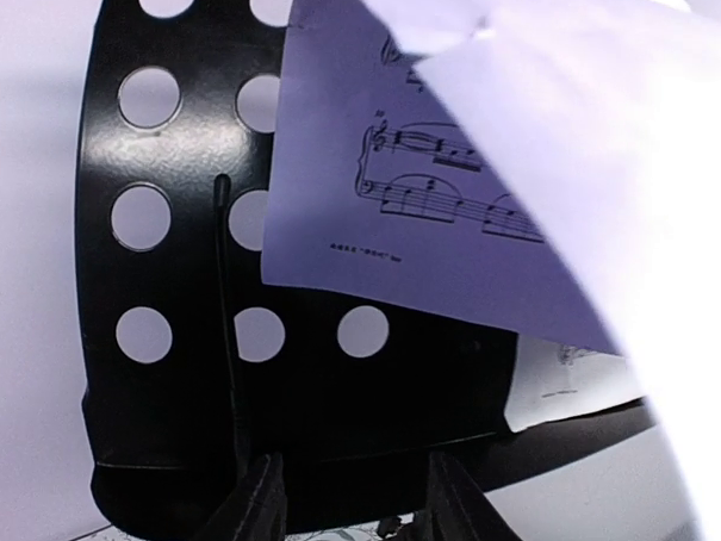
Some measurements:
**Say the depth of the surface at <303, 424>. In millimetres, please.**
162 mm

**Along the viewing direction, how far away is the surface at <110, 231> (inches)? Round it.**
5 in

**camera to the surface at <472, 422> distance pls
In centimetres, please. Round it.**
19 cm

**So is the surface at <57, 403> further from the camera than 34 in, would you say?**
no

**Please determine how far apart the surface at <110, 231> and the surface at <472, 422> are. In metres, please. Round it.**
0.18 m

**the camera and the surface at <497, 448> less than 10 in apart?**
yes

